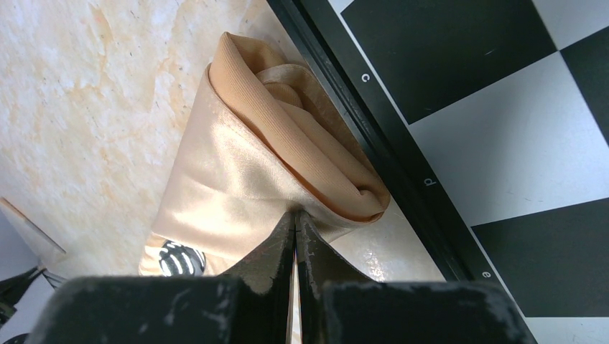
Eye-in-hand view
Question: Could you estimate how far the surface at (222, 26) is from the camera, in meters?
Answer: 0.129 m or so.

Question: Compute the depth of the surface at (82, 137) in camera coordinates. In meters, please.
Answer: I'd say 0.253 m.

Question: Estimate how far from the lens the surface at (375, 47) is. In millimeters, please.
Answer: The surface at (375, 47) sits about 81 mm away.

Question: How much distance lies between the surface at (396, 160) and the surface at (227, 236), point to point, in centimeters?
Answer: Roughly 10.3 cm.

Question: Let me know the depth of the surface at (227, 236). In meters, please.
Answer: Close to 0.162 m.

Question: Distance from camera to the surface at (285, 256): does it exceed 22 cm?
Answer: No

